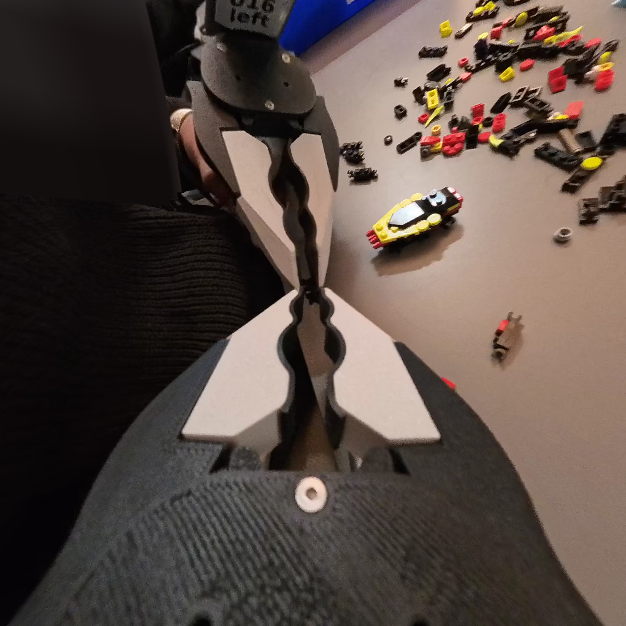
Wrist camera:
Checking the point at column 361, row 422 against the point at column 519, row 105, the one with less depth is the point at column 361, row 422.
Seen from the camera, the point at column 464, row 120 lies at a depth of twenty-two centimetres.
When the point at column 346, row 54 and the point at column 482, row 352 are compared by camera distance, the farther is the point at column 346, row 54.
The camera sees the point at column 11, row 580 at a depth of twelve centimetres.
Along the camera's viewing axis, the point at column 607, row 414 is twelve centimetres out.
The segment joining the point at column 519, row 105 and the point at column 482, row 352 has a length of twenty-one centimetres.
